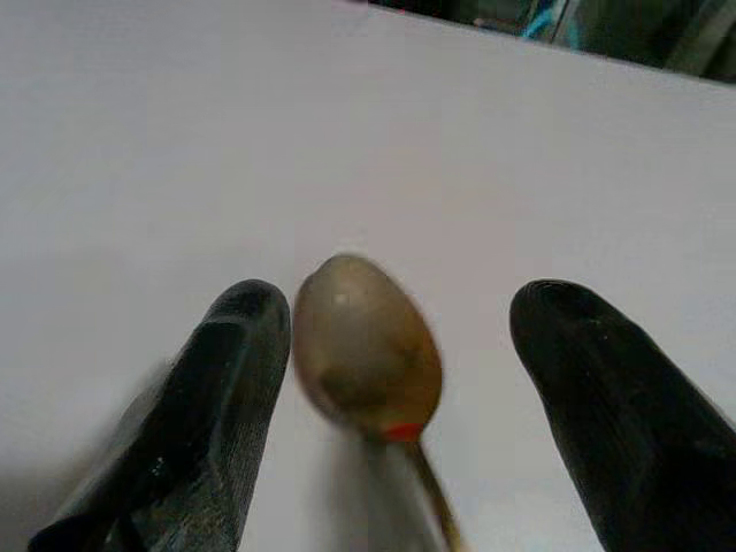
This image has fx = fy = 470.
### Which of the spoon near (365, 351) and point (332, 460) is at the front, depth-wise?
point (332, 460)

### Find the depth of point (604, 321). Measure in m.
about 0.080 m

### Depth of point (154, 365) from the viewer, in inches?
about 5.1 in

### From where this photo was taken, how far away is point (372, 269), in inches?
about 6.6 in

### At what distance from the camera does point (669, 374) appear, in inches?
about 2.7 in

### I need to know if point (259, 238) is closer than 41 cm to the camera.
yes

